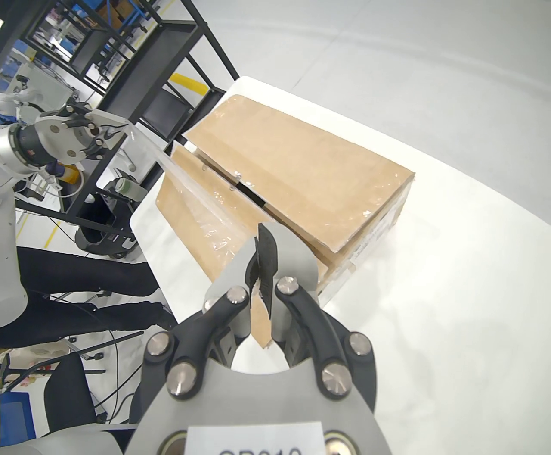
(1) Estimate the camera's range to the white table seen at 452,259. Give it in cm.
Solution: 29.8
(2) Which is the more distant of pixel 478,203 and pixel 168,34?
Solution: pixel 168,34
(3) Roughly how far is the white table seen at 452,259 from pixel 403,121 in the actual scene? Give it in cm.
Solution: 96.7
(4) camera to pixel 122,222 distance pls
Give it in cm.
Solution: 119.9
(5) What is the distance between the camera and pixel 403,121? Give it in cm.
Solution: 98.8
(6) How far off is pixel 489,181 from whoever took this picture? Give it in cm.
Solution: 79.4
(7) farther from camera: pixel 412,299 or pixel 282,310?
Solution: pixel 412,299
